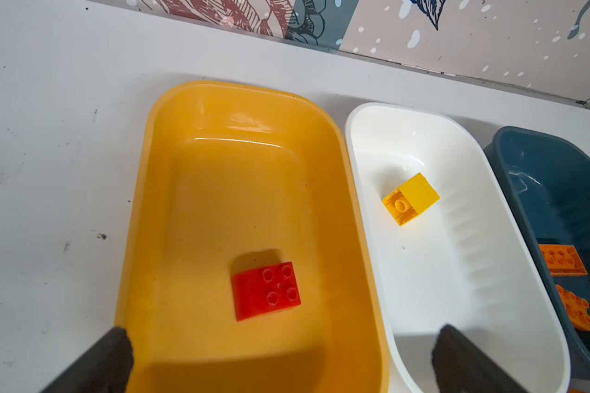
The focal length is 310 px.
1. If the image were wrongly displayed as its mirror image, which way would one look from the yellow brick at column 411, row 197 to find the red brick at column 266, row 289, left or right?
Right.
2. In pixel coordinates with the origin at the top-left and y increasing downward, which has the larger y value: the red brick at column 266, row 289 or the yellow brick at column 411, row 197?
The red brick.
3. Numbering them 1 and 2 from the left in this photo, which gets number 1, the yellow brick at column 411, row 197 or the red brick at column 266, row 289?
The red brick.
